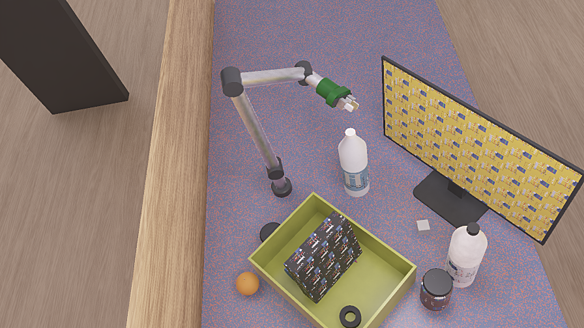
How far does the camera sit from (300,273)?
1.29 metres

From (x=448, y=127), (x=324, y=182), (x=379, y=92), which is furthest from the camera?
(x=379, y=92)

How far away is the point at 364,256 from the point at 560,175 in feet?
2.04

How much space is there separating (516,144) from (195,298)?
1.08m

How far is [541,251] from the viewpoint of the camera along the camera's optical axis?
2.05 meters

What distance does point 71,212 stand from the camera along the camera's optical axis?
104.11 inches

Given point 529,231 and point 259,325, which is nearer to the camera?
point 529,231

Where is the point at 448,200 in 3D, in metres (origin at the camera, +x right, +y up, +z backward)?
(0.513, -0.119, -1.520)

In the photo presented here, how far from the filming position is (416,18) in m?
2.05

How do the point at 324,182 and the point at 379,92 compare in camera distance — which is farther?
the point at 379,92

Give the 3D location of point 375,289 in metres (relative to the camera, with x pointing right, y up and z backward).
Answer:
(0.253, -0.382, -1.406)

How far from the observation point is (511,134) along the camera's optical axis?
1.11 meters

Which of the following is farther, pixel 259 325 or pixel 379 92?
pixel 379 92

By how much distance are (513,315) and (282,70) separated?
3.137ft

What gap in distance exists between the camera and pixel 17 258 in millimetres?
2532

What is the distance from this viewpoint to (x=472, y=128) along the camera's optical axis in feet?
3.97

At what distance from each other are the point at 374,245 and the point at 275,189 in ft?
1.36

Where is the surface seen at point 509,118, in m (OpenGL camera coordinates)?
(1.161, 0.242, -2.469)

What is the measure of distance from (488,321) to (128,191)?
6.672 feet

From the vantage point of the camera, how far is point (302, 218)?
153.0 centimetres

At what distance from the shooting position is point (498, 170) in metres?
1.24

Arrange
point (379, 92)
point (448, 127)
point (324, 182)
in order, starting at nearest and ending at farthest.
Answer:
point (448, 127), point (324, 182), point (379, 92)

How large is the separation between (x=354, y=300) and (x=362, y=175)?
15.38 inches
